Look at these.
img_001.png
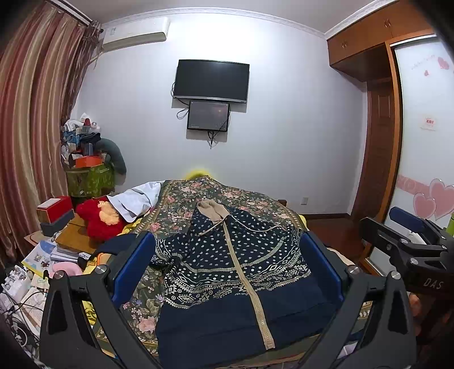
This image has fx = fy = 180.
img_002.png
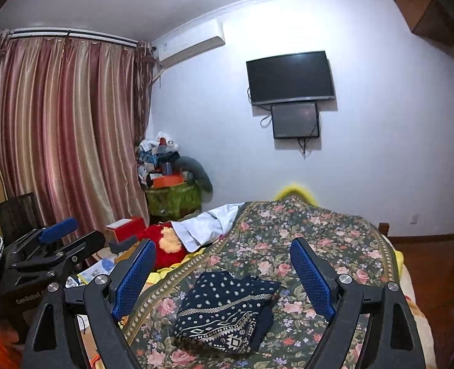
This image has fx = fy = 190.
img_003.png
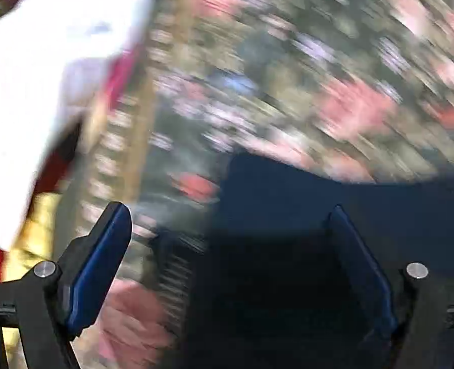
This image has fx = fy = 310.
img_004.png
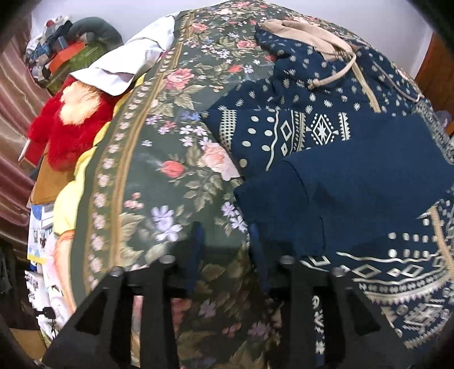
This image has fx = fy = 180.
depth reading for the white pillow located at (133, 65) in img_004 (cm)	29
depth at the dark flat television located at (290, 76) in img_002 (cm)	137
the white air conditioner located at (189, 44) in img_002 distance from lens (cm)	162
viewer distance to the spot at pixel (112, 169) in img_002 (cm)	170
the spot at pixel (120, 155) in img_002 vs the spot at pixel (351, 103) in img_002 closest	spot at pixel (351, 103) in img_002
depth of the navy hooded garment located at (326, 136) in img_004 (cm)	18
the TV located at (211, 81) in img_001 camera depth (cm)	153
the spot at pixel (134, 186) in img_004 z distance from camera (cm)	13
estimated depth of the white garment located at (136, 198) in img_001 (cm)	84
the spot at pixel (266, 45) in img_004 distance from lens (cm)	23
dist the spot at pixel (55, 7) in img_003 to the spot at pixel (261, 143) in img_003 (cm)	29
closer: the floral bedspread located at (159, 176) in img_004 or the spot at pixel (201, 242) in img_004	spot at pixel (201, 242) in img_004
